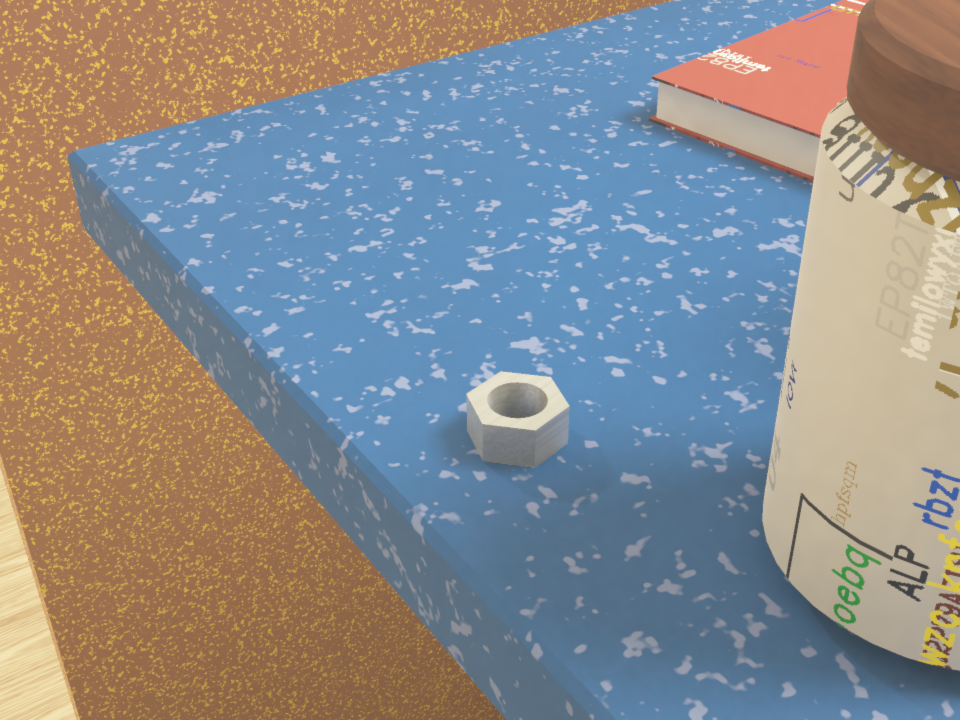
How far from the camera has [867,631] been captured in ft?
0.677

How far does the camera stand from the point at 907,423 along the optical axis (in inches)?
7.19

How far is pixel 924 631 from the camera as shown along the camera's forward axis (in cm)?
20.0

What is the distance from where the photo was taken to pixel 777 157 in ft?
1.221

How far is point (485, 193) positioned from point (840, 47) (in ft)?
0.470

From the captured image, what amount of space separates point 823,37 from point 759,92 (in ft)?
0.189

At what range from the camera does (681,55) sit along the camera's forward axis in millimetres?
452

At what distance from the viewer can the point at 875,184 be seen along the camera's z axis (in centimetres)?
17.4

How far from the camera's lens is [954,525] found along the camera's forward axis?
0.187 meters

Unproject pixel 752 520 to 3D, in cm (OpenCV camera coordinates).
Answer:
(5.4, 3.2, 24.2)

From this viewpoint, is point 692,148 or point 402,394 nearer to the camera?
point 402,394

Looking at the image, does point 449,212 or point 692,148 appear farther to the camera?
point 692,148

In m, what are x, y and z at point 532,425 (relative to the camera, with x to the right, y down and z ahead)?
(0.011, 0.013, 0.251)

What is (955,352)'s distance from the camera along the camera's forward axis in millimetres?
172

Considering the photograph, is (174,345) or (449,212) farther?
(174,345)

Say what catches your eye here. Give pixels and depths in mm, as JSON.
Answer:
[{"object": "nut", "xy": [517, 433], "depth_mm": 251}]

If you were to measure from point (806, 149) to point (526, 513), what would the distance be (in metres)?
0.175

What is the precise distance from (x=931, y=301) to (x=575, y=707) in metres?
0.091
